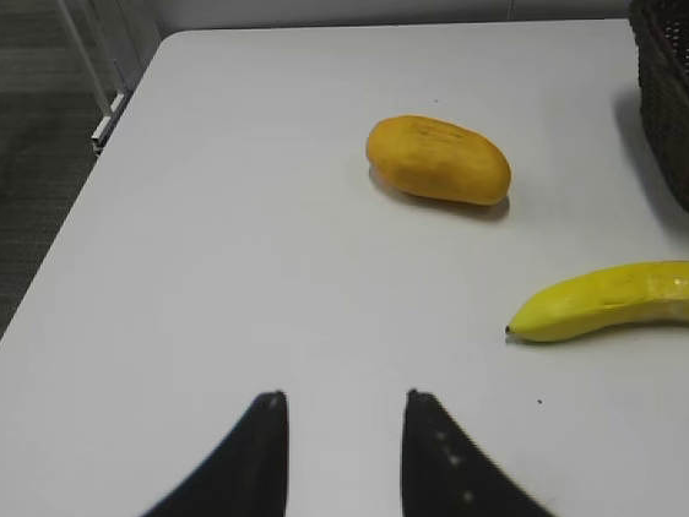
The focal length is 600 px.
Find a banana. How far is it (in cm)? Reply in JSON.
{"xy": [618, 300], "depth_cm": 35.6}
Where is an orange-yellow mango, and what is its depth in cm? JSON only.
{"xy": [439, 161], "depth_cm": 42.3}
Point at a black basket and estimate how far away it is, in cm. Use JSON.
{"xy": [682, 99], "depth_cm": 38.5}
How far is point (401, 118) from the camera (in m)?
0.451
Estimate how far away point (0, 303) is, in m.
1.387
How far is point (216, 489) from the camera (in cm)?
8.2
